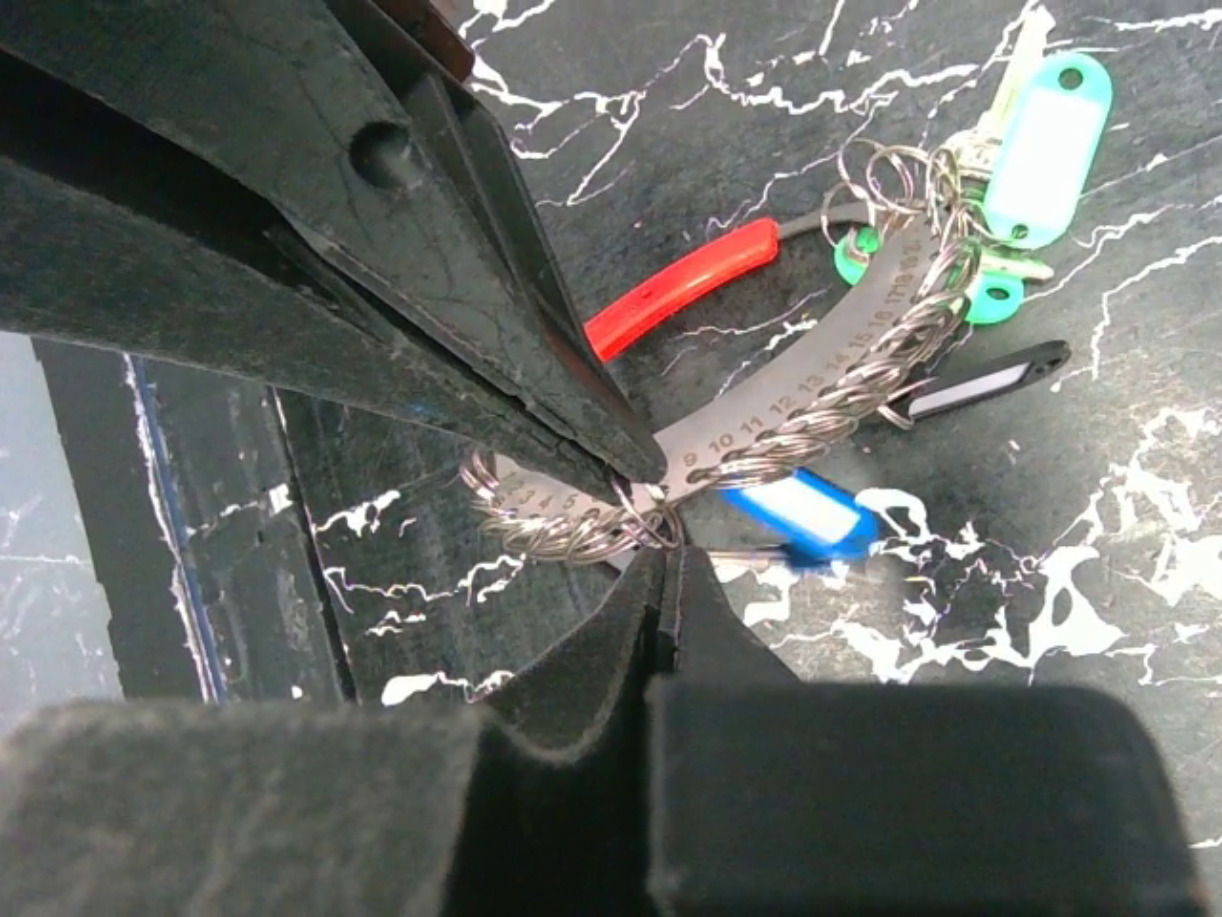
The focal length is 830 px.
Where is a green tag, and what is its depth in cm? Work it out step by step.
Location: (1062, 109)
Endpoints: (1014, 247), (1080, 54)
Size in pixels = sqrt((1080 - 1014)**2 + (247 - 54)**2) = 204 px
True size ~ 4.9 cm
Depth = focal length * true size / size in pixels = 830 * 4.9 / 204 = 19.9 cm
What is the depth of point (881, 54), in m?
0.226
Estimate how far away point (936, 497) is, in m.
0.223
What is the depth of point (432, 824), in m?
0.031
